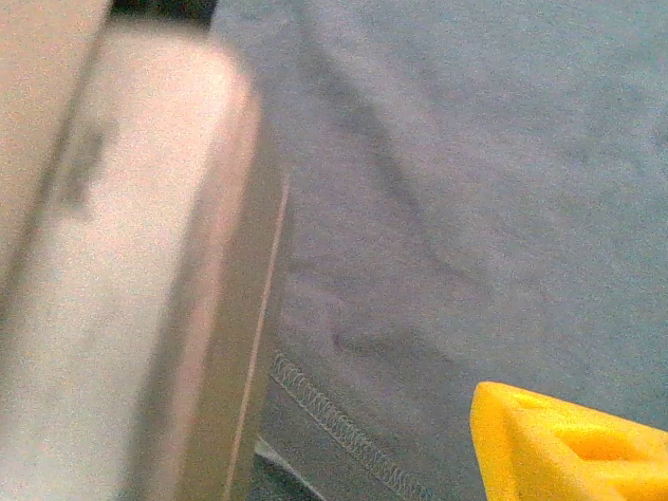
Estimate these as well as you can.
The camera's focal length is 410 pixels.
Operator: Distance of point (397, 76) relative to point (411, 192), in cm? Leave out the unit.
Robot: 6.8
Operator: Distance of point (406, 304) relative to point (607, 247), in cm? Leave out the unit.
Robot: 8.4
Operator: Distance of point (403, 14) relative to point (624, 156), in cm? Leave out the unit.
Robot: 13.4
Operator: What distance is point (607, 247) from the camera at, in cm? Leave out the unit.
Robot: 16.2
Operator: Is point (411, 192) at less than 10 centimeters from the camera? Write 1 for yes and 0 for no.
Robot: 0
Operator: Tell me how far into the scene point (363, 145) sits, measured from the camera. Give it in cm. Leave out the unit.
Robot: 19.1
